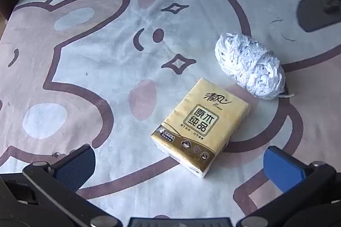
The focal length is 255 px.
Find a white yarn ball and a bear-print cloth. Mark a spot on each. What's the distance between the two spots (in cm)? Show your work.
White yarn ball: at (250, 65), depth ≈ 23.2 cm
Bear-print cloth: at (98, 51), depth ≈ 30.8 cm
Gap across the image ≈ 17.0 cm
Depth gap = 30.8 − 23.2 = 7.6 cm
Total distance = √(gap across the image² + depth gap²) = √(17.0² + 7.6²) = 18.6 cm
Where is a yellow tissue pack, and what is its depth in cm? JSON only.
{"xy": [201, 127], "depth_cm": 21.1}
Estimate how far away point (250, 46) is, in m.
0.239
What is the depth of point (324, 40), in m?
0.289
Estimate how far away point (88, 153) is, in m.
0.126
